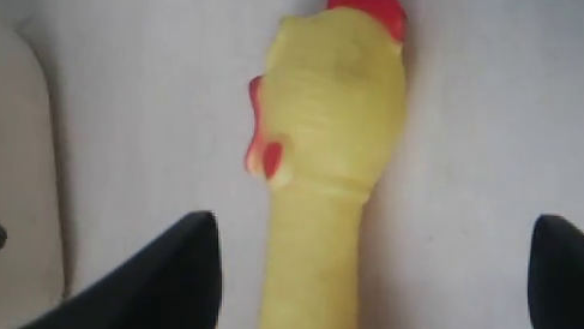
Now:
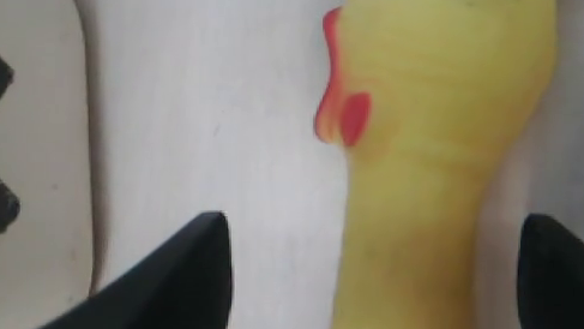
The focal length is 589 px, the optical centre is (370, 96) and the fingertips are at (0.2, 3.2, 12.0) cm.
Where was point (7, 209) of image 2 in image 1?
out of view
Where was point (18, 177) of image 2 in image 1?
[4, 212]
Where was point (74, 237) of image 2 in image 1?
[49, 259]
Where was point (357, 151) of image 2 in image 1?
[274, 182]
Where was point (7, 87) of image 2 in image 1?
out of view
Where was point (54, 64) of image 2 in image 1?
[26, 117]
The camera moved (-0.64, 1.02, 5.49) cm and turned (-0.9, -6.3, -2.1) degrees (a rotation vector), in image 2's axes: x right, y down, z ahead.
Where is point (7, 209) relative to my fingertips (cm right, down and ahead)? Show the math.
Match in image 1: out of view, so can't triangulate
Estimated depth ≈ 17.1 cm
Right of the camera ≈ -10.4 cm
Down from the camera ≈ 3.2 cm
From the fingertips = (right, down, depth) - fingertips = (-10.4, 3.2, 17.1) - (0.2, 3.2, 12.0) = (-10.6, 0.0, 5.1) cm
Between the fingers? no
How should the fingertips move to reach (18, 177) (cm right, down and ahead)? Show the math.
Match in image 1: (4, 212)
Lens distortion: small
With the camera's turn undone = (4, 212) rotated by (0.9, 6.3, 2.1) degrees = (86, 184)
Disparity in x = 86 - 18 = 68 px
Pixels from centre = 86 - 370 = -284 px
Depth = (focal length × move right - pixels from centre × move ahead) / disparity = (589 × (-0.64) - (-284) × 5.49) / 68 = (-376.96 - (-1559.16)) / 68 = 1182.2 / 68 = 17.4 cm
Right of the camera = (x - centre x) × depth / focal length = (18 - 370) × 17.4 / 589 = -10.4 cm
Down from the camera = (y - centre y) × depth / focal length = (177 - 96) × 17.4 / 589 = 2.4 cm
From the fingertips = (right, down, depth) - fingertips = (-10.4, 2.4, 17.4) - (0.2, 3.2, 12.0) = (-10.6, -0.8, 5.4) cm
Between the fingers? no
